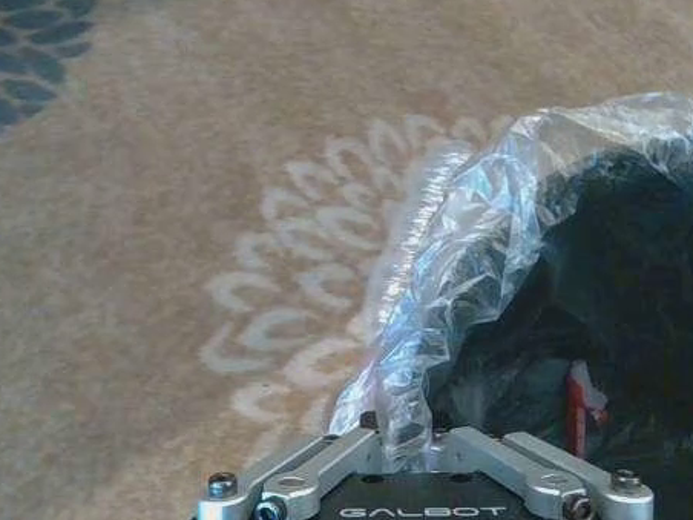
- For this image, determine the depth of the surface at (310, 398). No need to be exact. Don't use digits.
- Forty-six centimetres.
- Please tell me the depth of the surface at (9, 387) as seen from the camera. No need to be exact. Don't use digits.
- Forty-five centimetres.
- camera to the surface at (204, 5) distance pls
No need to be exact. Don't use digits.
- Sixty-six centimetres.
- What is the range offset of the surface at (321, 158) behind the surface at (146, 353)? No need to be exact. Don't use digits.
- Ten centimetres.
